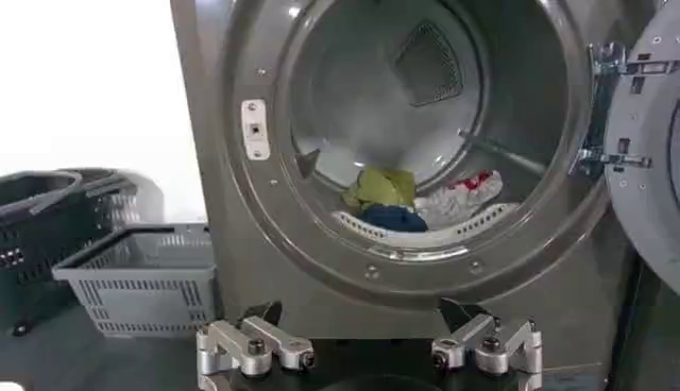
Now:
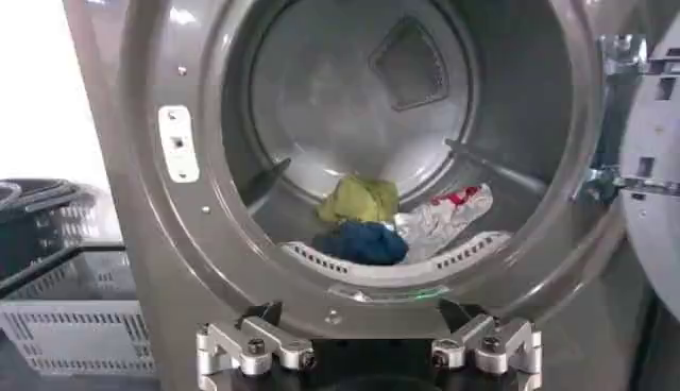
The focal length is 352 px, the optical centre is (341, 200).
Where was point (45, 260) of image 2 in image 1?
[102, 240]
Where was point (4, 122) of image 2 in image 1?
[62, 118]
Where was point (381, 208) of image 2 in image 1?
[401, 194]
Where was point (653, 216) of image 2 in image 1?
[631, 185]
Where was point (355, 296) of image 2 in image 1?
[390, 255]
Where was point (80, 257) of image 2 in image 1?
[130, 237]
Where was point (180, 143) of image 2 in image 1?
[256, 129]
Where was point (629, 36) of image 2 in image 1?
[612, 44]
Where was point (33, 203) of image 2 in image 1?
[91, 189]
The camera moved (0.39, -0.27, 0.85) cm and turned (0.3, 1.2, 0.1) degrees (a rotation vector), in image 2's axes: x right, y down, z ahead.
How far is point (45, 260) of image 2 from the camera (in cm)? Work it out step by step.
In image 1: (102, 240)
Lens distortion: small
Corrected for the turn = (102, 240) rotated by (-0.3, -1.2, -0.1) degrees = (91, 243)
Disparity in x = 91 - 45 = 46 px
Pixels from centre = 91 - 341 = -250 px
Depth = (focal length × move right - pixels from centre × move ahead) / disparity = (352 × 0.39 - (-250) × 0.85) / 46 = (137.28 - (-212.5)) / 46 = 349.78 / 46 = 7.6 cm
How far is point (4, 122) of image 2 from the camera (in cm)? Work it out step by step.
In image 1: (62, 118)
Lens distortion: small
Corrected for the turn = (62, 118) rotated by (-0.3, -1.2, -0.1) degrees = (50, 119)
Disparity in x = 50 - 4 = 46 px
Pixels from centre = 50 - 341 = -291 px
Depth = (focal length × move right - pixels from centre × move ahead) / disparity = (352 × 0.39 - (-291) × 0.85) / 46 = (137.28 - (-247.35)) / 46 = 384.63 / 46 = 8.4 cm
